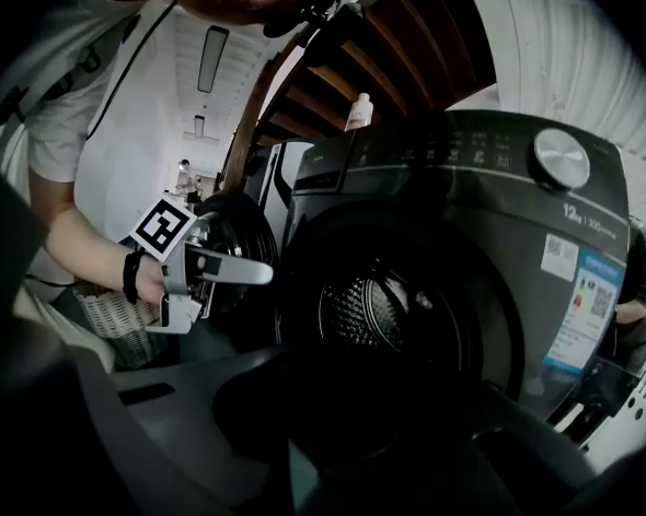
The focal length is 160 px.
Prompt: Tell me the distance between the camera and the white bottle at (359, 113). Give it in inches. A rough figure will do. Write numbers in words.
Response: fourteen inches

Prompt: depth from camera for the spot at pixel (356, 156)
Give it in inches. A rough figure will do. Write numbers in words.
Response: nine inches

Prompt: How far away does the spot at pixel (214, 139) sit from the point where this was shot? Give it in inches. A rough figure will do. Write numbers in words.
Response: one hundred forty-one inches

